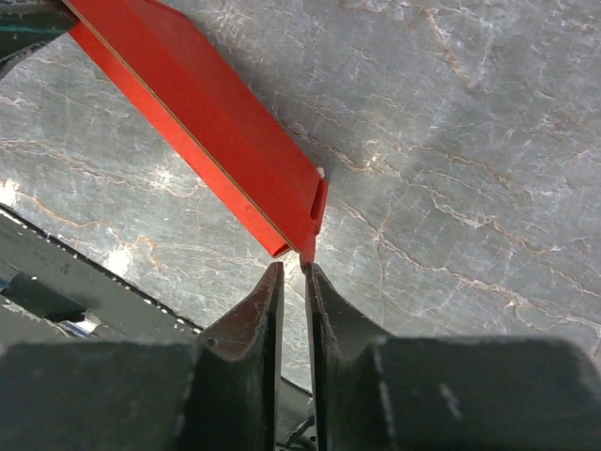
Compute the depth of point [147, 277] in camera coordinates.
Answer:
0.269 meters.
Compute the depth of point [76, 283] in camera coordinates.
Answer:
0.276 meters.
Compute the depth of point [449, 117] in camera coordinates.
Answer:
0.211 meters.
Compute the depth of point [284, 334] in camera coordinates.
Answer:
0.080 meters.
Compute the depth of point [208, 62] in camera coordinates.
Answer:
0.180 meters.
